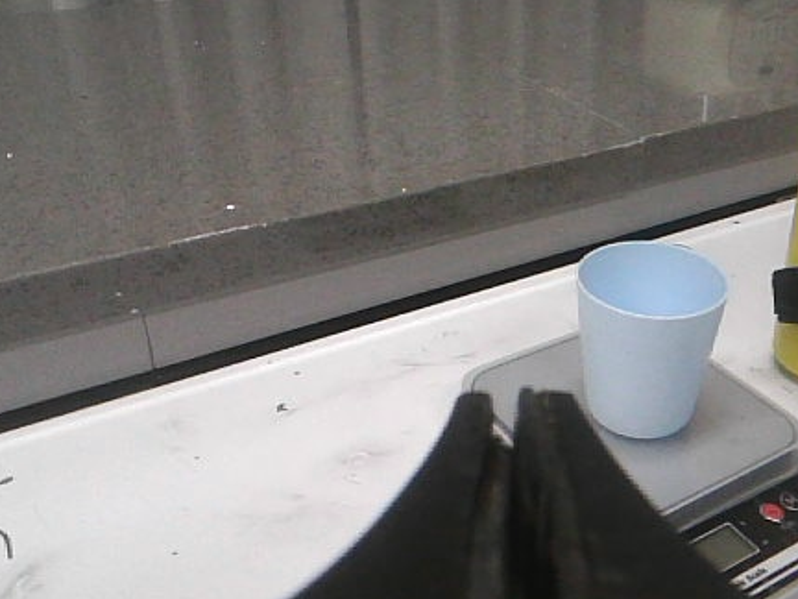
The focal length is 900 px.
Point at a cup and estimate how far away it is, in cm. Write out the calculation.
Location: (652, 296)
Edges: (652, 243), (652, 437)
Size in pixels = 437 - 243 = 194 px
True size ~ 10.1 cm
Distance from the camera = focal length * true size / size in pixels = 900 * 10.1 / 194 = 46.9 cm
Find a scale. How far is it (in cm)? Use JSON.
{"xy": [771, 514], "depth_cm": 44.8}
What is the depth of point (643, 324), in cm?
42.2
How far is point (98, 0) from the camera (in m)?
1.072
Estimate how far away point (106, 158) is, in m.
0.649
